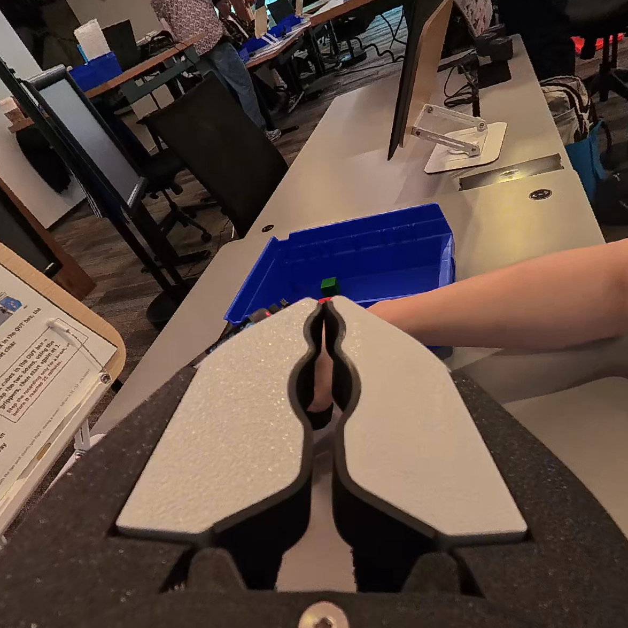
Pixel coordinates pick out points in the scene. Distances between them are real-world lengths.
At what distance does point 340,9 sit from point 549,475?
208.4cm

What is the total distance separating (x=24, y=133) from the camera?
490.9 cm

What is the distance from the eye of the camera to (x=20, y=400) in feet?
1.50

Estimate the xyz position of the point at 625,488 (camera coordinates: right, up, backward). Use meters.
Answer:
(0.263, -0.147, -0.347)

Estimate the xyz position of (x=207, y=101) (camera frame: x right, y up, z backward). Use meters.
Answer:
(-0.351, 0.708, -1.485)

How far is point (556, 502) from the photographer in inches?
2.60

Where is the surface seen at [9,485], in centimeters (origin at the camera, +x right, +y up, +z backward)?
(-29.1, -16.6, -42.0)

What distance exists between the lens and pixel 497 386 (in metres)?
0.47

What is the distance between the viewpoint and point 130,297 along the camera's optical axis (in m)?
2.88

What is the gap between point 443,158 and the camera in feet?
3.44

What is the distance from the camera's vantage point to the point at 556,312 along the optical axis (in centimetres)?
36.9

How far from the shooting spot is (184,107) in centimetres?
138.8

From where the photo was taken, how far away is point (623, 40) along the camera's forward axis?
9.835 feet

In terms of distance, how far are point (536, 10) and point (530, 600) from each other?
7.510 ft
